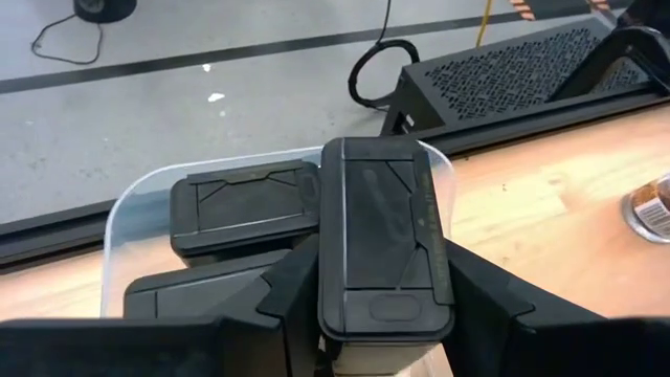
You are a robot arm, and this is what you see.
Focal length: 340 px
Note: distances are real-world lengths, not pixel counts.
Tell me how far it is between the spot at pixel (357, 273) and the spot at pixel (202, 252).
=> Just about 2.3 in.
Of the spot at pixel (35, 310) and the spot at pixel (236, 306), which has the smaller depth?
=> The nearer one is the spot at pixel (236, 306).
Can you tell me which is farther away, the spot at pixel (635, 241) or the spot at pixel (288, 286)?
=> I'd go with the spot at pixel (635, 241).
Where along the depth axis is the spot at pixel (204, 158), counting from the camera?
=> 46.4 in from the camera.
Quick one: depth of the spot at pixel (357, 273)?
=> 3.2 in.
Depth to the spot at pixel (202, 252), please.
=> Roughly 4.4 in from the viewpoint.
What distance is there between the spot at pixel (204, 158) and the spot at pixel (288, 286)?
=> Somewhere around 47.5 in.
